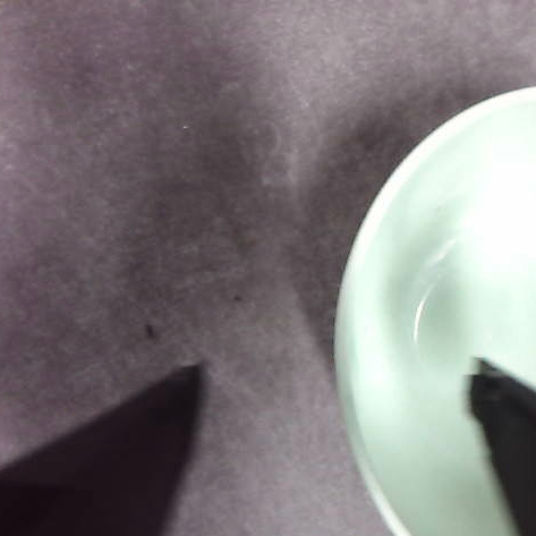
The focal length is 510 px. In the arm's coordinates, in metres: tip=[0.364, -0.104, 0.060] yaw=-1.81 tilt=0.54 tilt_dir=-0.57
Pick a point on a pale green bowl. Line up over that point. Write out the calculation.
Pale green bowl: pixel (524, 244)
Spot straight below the gripper: (340, 396)
Error right in the image: about 0.077 m
Error up in the image: about 0.048 m
Image right, in the arm's axes = (cos(yaw), sin(yaw)) = (cos(-1.81), sin(-1.81)) = (-0.237, -0.972)
Image up, in the arm's axes = (-sin(yaw), cos(yaw)) = (0.972, -0.237)
Move = error right * image right + error up * image up = 0.077 * (-0.237, -0.972) + 0.048 * (0.972, -0.237) = (0.028, -0.086) m
Goal = tip + move = (0.364, -0.104) + (0.028, -0.086) = (0.392, -0.190) m
Length of the move = sqrt(0.028^2 + (-0.086)^2) = 0.090 m
Lined up to begin with (within 0.02 m)? 0.090 >= 0.02, so no
